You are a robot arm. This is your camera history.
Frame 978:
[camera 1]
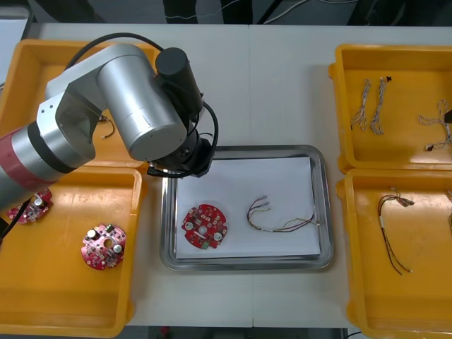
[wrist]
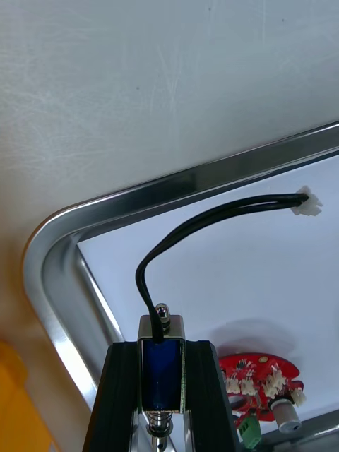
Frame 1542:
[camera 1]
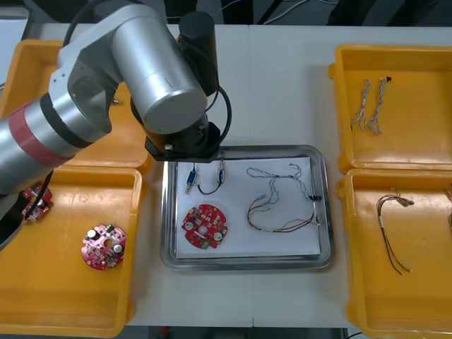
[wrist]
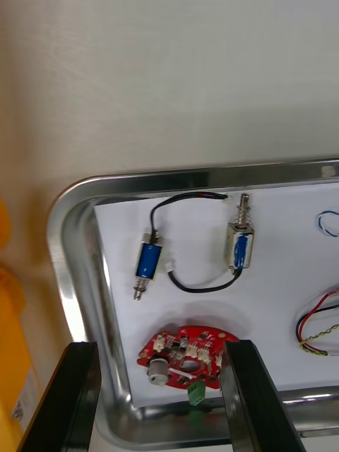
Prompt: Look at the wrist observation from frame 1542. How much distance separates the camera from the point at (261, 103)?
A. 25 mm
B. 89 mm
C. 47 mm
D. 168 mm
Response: D

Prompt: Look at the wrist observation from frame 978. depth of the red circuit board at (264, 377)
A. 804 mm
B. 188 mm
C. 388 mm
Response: B

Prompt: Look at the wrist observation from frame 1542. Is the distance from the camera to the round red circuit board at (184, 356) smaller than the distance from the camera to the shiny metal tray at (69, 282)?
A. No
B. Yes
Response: A

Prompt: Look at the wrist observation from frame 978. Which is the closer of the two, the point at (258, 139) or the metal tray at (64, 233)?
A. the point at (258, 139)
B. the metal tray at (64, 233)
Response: B

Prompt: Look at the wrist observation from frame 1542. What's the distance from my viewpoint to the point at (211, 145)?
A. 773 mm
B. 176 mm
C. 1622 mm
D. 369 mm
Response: B

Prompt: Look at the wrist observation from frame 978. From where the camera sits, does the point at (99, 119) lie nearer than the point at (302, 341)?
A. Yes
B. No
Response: A

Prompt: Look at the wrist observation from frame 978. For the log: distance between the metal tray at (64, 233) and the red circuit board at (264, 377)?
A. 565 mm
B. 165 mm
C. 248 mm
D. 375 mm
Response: B

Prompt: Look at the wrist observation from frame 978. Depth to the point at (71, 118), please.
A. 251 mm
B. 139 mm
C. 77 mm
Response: B

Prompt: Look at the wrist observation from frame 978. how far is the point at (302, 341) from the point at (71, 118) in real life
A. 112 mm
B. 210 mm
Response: B

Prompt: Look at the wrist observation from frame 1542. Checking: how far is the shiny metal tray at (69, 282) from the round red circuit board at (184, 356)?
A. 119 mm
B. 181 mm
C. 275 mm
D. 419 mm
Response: A

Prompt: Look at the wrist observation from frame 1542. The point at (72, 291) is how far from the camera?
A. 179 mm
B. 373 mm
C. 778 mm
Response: A

